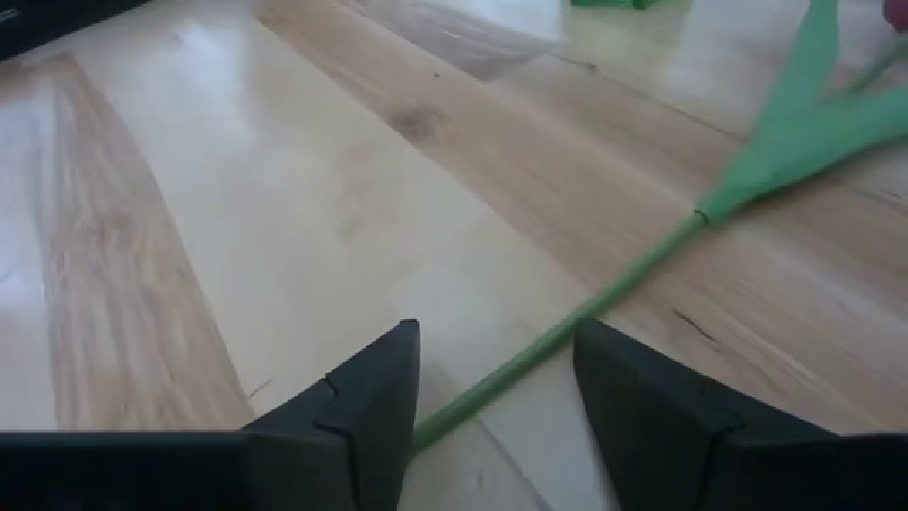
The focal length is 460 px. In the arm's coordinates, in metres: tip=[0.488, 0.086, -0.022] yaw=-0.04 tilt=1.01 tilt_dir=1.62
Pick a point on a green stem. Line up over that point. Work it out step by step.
Green stem: at (471, 402)
Going straight down, the gripper lands at: (499, 335)
Offset right in the picture ≈ -0.006 m
Offset up in the picture ≈ -0.017 m
Picture right, in the arm's axes = (cos(yaw), sin(yaw)) = (cos(-0.04), sin(-0.04)) = (0.999, -0.040)
Picture up, in the arm's axes = (-sin(yaw), cos(yaw)) = (0.040, 0.999)
Move = offset right · picture right + offset up · picture up = -0.006 · (0.999, -0.040) + (-0.017) · (0.040, 0.999) = (-0.007, -0.017) m
Goal = tip + move = (0.488, 0.086) + (-0.007, -0.017) = (0.481, 0.069) m
Length of the move = √((-0.007)² + (-0.017)²) = 0.018 m
Already lined up (within 0.02 m)? 0.018 < 0.02, so yes
